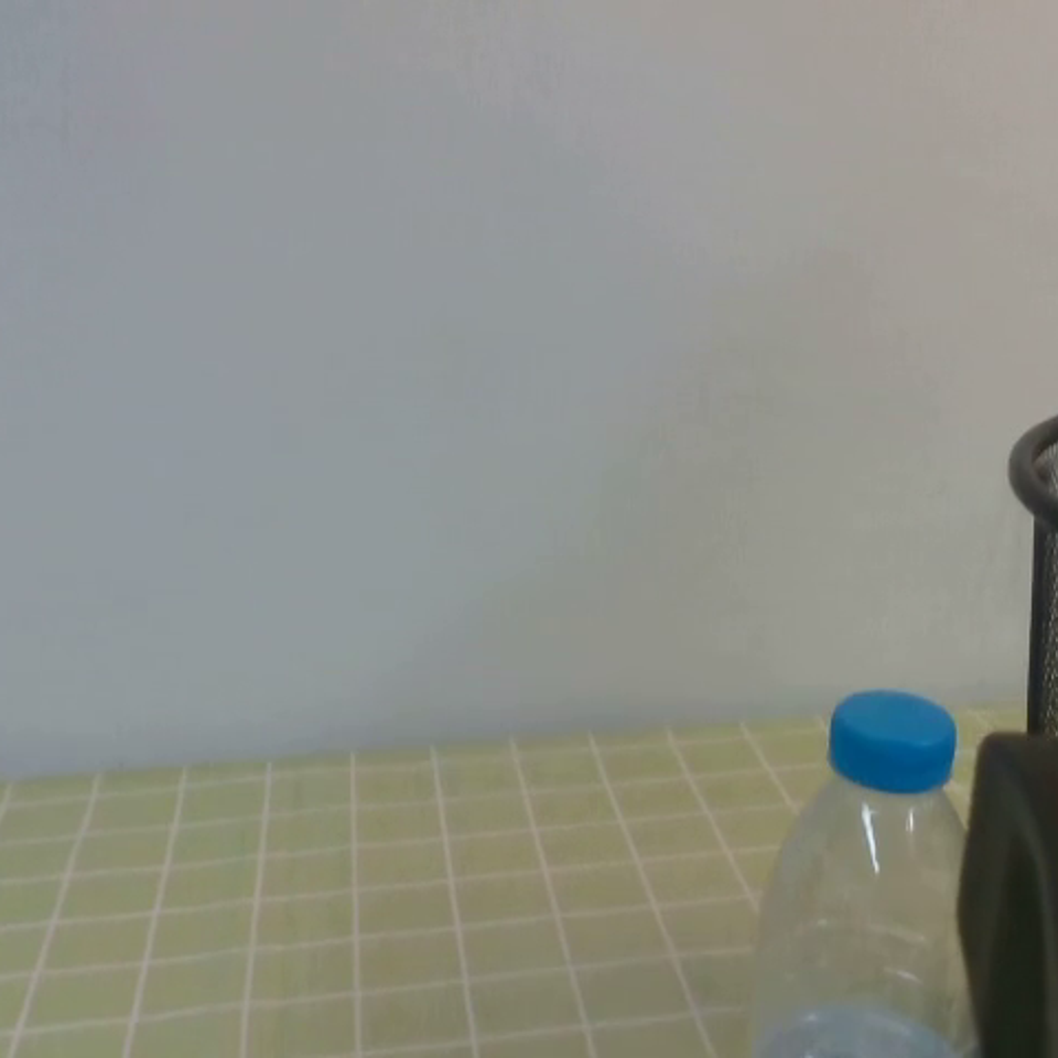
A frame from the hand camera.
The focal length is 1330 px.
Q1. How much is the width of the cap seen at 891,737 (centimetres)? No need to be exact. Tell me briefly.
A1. The cap seen at 891,737 is roughly 3 cm across.

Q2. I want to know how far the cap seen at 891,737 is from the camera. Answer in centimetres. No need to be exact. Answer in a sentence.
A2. From the lens, the cap seen at 891,737 is about 34 cm away.

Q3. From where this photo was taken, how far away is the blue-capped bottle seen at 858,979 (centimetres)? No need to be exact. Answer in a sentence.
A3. Measured from the camera, the blue-capped bottle seen at 858,979 is 35 cm away.

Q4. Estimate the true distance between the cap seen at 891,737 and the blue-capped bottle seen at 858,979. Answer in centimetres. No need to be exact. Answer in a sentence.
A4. Going straight from the cap seen at 891,737 to the blue-capped bottle seen at 858,979 covers 7 cm.

